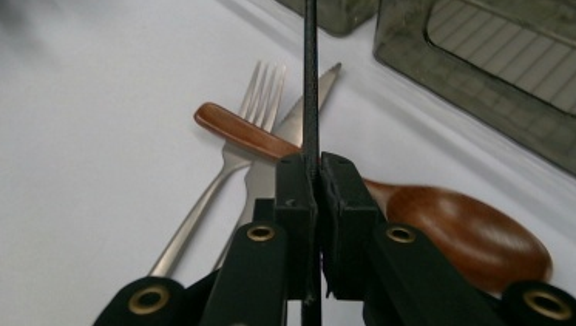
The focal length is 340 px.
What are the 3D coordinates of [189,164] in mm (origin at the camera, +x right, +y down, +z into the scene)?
(-57, 1, 191)

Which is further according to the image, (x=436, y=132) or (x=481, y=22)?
(x=436, y=132)

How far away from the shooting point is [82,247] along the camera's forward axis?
17.1 centimetres

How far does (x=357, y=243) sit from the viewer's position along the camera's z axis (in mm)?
74

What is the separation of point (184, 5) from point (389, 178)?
21.9cm

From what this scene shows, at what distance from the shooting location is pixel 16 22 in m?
0.29

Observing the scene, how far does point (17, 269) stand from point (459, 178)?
0.758 feet

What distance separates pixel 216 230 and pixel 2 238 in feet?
0.40

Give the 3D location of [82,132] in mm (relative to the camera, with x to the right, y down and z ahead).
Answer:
(-133, -20, 212)

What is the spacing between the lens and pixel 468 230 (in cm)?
14.7

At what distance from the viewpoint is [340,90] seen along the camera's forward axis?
209mm

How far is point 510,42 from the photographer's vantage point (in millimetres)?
152

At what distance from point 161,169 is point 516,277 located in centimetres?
17.8

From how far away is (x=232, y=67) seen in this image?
22.9cm

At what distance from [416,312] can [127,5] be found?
0.32 metres

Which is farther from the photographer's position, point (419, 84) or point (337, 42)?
point (337, 42)

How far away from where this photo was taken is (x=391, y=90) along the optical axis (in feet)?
0.67

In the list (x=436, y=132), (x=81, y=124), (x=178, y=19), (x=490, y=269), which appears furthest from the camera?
(x=178, y=19)

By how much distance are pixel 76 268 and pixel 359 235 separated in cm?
15.7

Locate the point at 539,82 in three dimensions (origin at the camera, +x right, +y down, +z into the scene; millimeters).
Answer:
(113, -36, 152)

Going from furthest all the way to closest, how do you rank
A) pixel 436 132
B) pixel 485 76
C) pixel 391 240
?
pixel 436 132, pixel 485 76, pixel 391 240

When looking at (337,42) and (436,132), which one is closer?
(436,132)

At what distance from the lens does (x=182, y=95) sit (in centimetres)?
22.0
